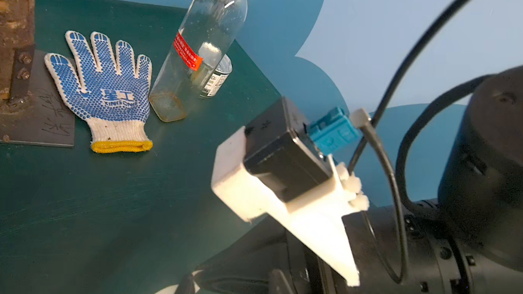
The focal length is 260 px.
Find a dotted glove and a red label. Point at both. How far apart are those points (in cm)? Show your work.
Dotted glove: at (104, 92), depth ≈ 35.4 cm
Red label: at (191, 59), depth ≈ 32.5 cm
Offset in the image plane ≈ 12.8 cm
Depth offset = 35.4 - 32.5 = 2.9 cm
Total distance = √(offset in the image plane² + depth offset²) = √(12.8² + 2.9²) = 13.1 cm
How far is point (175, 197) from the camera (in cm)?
33.2
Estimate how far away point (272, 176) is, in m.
0.105
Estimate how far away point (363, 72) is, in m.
0.584
